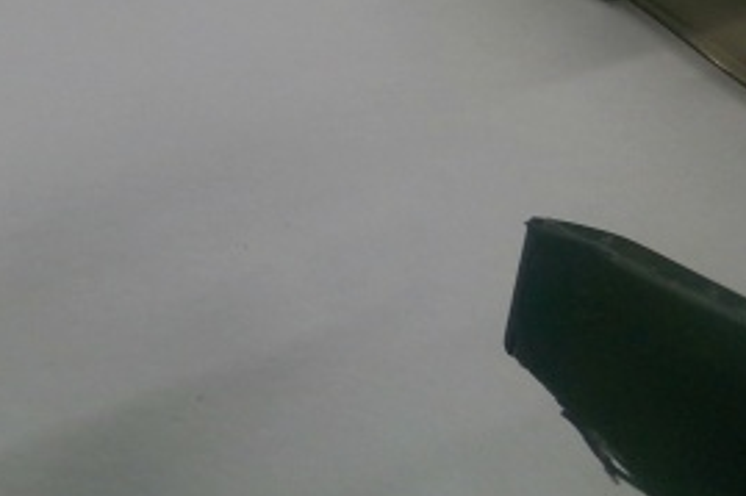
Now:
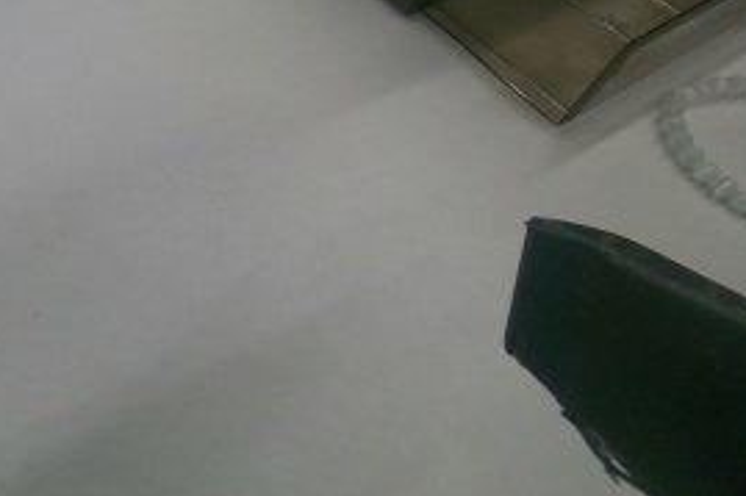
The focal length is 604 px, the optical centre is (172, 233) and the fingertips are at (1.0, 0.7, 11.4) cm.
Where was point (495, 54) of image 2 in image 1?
[706, 38]
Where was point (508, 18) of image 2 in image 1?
[729, 3]
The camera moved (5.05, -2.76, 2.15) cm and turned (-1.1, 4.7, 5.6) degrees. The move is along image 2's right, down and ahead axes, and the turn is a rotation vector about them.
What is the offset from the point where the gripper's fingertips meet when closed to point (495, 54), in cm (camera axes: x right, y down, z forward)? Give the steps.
In image 1: (706, 38)
Lens distortion: small
With the camera's turn undone = (706, 38) rotated by (1.1, -4.7, -5.6) degrees = (607, -8)
Shift in x = 607 - 495 = 112 px
Pixels from centre = 607 - 172 = 435 px
Depth = (focal length * move right - pixels from centre * move ahead) / shift = (604 * 5.05 - 435 * 2.15) / 112 = (3050.2 - 935.25) / 112 = 2114.95 / 112 = 18.9 cm
Right of the camera = (x - centre x) * depth / focal length = (495 - 172) * 18.9 / 604 = 10.1 cm
Down from the camera = (y - centre y) * depth / focal length = (54 - 233) * 18.9 / 604 = -5.6 cm
From the fingertips = (right, down, depth) - fingertips = (10.1, -5.6, 18.9) - (1.0, 0.7, 11.4) = (9.1, -6.3, 7.5) cm
Would the fingertips close on that exact spot? no
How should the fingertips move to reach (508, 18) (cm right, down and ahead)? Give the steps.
In image 1: (729, 3)
Lens distortion: small
With the camera's turn undone = (729, 3) rotated by (1.1, -4.7, -5.6) degrees = (624, -43)
Shift in x = 624 - 508 = 116 px
Pixels from centre = 624 - 172 = 452 px
Depth = (focal length * move right - pixels from centre * move ahead) / shift = (604 * 5.05 - 452 * 2.15) / 116 = (3050.2 - 971.8) / 116 = 2078.4 / 116 = 17.9 cm
Right of the camera = (x - centre x) * depth / focal length = (508 - 172) * 17.9 / 604 = 10.0 cm
Down from the camera = (y - centre y) * depth / focal length = (18 - 233) * 17.9 / 604 = -6.4 cm
From the fingertips = (right, down, depth) - fingertips = (10.0, -6.4, 17.9) - (1.0, 0.7, 11.4) = (9.0, -7.1, 6.5) cm
Would the fingertips close on that exact spot? no
